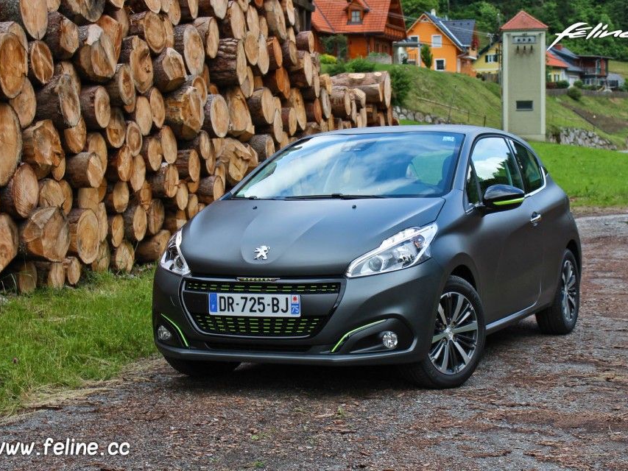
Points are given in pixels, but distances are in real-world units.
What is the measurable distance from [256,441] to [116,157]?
4.80m

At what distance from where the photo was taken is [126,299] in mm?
7350

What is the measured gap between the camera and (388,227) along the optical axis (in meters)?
4.95

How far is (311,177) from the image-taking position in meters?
6.00

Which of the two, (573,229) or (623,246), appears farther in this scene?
(623,246)

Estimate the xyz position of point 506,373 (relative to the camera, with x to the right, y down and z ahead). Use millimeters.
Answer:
(1142, 820, 5521)

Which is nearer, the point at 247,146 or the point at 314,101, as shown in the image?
the point at 247,146

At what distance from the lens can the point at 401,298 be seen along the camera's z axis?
4734mm

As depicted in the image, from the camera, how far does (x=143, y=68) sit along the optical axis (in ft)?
28.6

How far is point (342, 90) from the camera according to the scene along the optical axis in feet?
49.8

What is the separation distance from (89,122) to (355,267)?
399cm

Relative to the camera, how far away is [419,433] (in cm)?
421

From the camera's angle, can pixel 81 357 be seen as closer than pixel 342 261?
No

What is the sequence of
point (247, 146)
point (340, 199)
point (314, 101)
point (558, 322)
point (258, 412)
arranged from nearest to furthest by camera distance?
1. point (258, 412)
2. point (340, 199)
3. point (558, 322)
4. point (247, 146)
5. point (314, 101)

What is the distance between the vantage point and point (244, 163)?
436 inches

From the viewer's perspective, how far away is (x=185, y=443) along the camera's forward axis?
13.4 ft

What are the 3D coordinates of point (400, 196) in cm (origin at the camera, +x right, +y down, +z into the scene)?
(52, -23, 553)

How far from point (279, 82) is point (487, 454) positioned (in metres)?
8.91

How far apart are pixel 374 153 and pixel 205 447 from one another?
8.61ft

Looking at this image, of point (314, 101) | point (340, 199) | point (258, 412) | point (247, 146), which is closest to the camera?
point (258, 412)

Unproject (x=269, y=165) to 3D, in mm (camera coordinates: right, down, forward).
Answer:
(-305, -486, 6433)

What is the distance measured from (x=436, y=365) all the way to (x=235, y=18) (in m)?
6.89

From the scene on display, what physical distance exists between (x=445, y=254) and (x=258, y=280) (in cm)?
102
